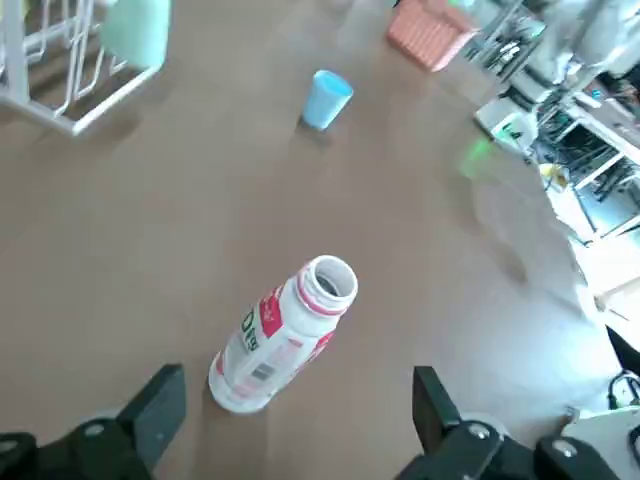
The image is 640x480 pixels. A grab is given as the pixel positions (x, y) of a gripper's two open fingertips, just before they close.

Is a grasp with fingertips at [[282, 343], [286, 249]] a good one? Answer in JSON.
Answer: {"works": false, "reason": "slips"}

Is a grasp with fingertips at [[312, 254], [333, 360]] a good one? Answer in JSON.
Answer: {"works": true}

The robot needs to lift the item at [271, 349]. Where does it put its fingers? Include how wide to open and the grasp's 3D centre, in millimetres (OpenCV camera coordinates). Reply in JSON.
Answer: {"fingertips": [[274, 259], [349, 346]], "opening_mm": 80, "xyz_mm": [-8, 39, 270]}

